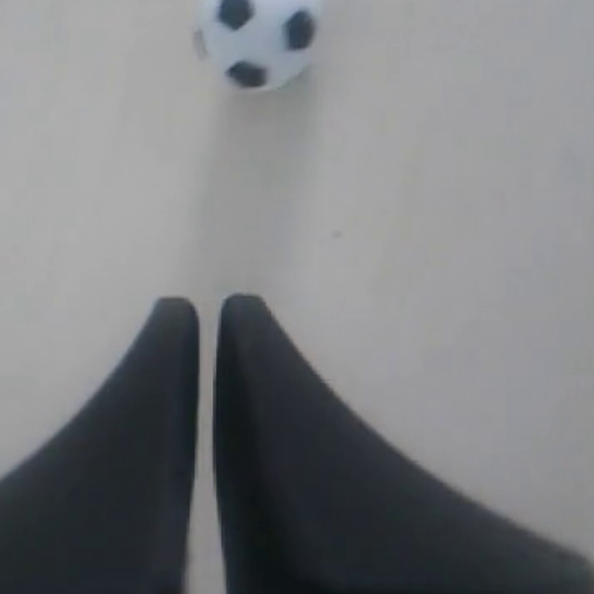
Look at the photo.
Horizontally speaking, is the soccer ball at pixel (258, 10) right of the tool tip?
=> Yep
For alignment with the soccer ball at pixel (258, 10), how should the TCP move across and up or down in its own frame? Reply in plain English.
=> To center the soccer ball at pixel (258, 10) on the tool axis, the gripper moves 1.0 centimeters to the right and 3.9 centimeters up.
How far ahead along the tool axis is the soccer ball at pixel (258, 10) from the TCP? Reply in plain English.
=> Counting only the direction the gripper points, the soccer ball at pixel (258, 10) is ahead of the jaw tips by 10.4 centimeters.
